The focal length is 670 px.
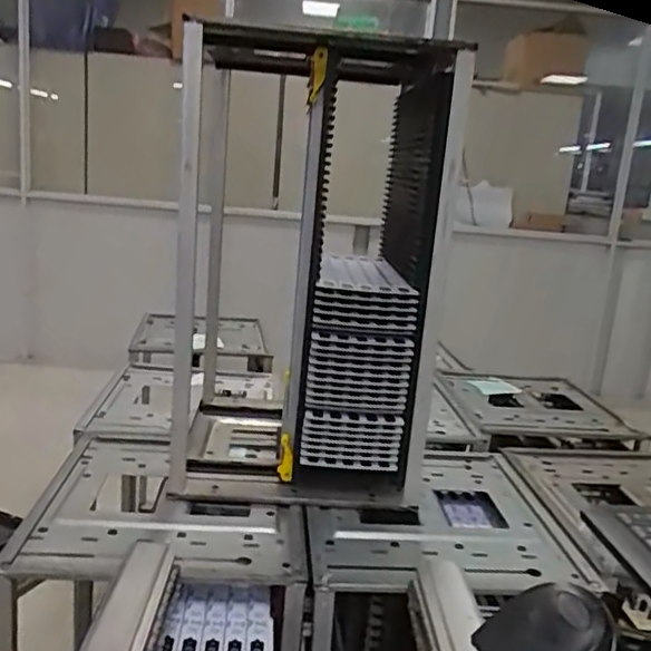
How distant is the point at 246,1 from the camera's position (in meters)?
2.620

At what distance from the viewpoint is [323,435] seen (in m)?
0.824

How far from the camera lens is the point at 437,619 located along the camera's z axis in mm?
593

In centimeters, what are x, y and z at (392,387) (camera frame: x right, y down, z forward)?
(8.1, 7.4, 80.3)

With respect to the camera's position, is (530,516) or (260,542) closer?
(260,542)

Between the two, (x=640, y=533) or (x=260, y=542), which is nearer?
(x=640, y=533)

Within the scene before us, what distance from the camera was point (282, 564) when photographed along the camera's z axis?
730 millimetres

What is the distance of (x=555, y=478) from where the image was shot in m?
1.012

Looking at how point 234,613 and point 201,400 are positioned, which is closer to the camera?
point 234,613

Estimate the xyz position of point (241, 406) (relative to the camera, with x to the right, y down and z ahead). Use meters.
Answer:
(-0.145, 0.139, 1.147)

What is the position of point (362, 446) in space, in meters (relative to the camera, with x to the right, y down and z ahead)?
(0.046, 0.150, 0.826)

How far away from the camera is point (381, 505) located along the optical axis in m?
0.857

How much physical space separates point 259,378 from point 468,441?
0.427 meters

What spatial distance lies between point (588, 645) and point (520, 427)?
2.815 feet

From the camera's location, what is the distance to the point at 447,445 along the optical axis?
3.652ft

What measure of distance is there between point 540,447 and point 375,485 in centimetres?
40.5

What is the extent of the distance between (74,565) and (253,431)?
0.400 metres

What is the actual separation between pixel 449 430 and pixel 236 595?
21.59 inches

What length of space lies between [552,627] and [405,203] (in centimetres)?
65.9

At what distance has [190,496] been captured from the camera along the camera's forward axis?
2.743ft

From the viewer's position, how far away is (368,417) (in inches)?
31.94

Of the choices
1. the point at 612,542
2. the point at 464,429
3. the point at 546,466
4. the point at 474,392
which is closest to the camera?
the point at 612,542

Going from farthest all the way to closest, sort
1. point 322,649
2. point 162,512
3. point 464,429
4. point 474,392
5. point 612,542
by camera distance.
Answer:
1. point 474,392
2. point 464,429
3. point 162,512
4. point 322,649
5. point 612,542
